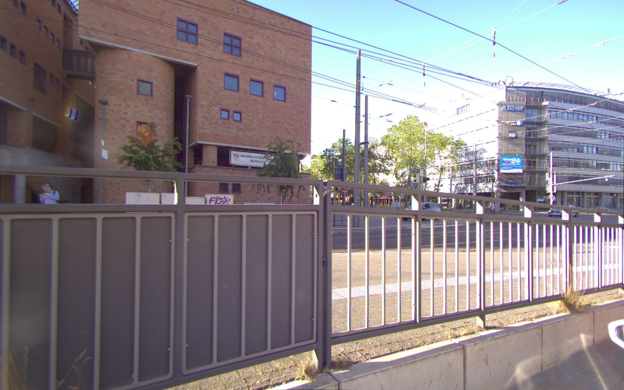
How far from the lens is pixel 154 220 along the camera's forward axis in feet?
41.4

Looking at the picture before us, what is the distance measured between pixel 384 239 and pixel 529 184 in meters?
70.4

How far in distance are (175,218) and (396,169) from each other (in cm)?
6307

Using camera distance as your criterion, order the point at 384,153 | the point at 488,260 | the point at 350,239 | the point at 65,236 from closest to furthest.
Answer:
1. the point at 488,260
2. the point at 65,236
3. the point at 350,239
4. the point at 384,153

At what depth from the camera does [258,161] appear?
31942 millimetres

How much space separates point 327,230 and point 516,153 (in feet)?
224

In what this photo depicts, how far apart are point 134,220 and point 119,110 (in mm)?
17388

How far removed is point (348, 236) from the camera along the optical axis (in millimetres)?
12042

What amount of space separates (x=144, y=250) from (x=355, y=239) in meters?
6.58

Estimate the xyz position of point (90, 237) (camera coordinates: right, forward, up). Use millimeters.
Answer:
(-6511, 9291, -1111)

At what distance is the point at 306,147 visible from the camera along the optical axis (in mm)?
34980

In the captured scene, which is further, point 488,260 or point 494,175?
point 494,175

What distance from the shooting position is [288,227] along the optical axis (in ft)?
43.7

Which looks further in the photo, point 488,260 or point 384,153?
point 384,153

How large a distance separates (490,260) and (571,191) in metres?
83.8

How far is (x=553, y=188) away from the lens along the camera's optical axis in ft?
227

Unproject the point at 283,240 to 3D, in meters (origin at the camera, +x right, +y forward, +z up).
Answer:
(-1.06, 11.02, -1.41)

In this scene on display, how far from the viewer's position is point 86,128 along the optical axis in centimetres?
4191

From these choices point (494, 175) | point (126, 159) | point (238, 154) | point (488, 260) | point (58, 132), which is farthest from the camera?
point (494, 175)

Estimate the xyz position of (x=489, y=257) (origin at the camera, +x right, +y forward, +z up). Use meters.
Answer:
(3.39, 6.18, -1.11)

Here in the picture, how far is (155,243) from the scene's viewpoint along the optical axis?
9635 mm

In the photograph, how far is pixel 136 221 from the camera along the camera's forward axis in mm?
12278
